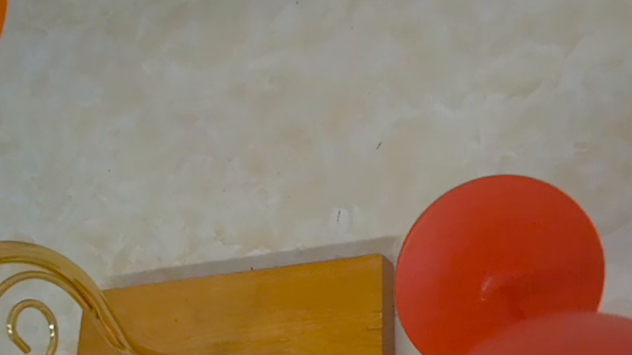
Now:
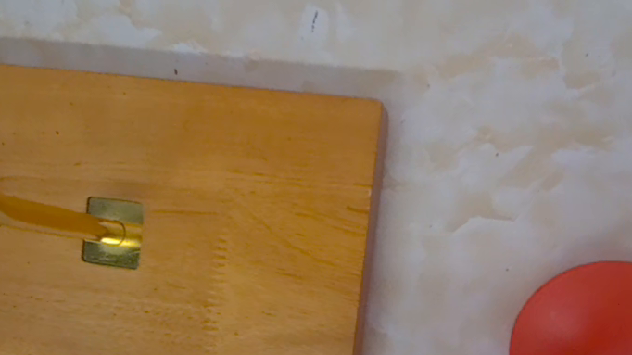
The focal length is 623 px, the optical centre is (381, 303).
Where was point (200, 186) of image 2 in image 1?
[267, 335]
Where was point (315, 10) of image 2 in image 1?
[338, 209]
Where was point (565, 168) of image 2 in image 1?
hidden
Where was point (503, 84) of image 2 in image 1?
hidden
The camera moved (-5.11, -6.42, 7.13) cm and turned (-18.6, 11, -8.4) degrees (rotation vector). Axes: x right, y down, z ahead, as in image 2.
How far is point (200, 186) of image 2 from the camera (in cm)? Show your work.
Same point in image 1: (267, 335)
Lens distortion: small, but non-square pixels can throw off triangulation
Depth by eye ≈ 25.0 cm
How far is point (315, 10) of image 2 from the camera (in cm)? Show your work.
Same point in image 1: (338, 209)
Lens distortion: small, but non-square pixels can throw off triangulation
Depth by eye ≈ 26.3 cm
